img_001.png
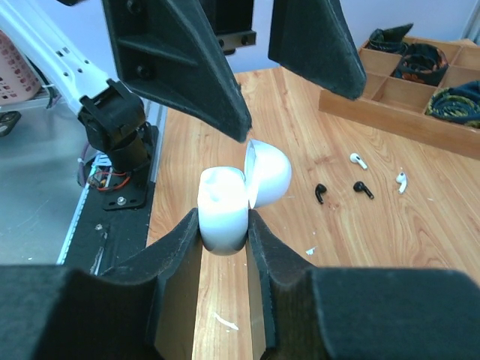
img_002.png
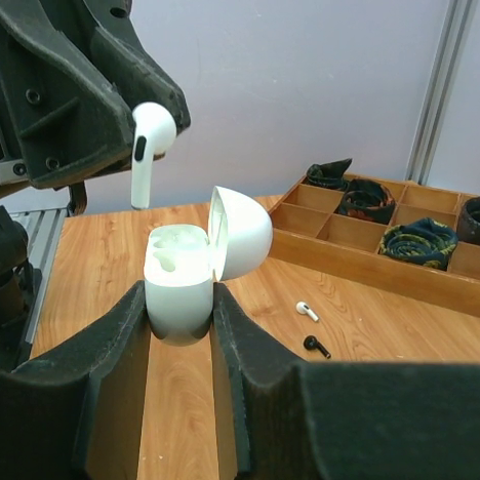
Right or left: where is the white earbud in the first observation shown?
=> right
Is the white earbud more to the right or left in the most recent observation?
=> left
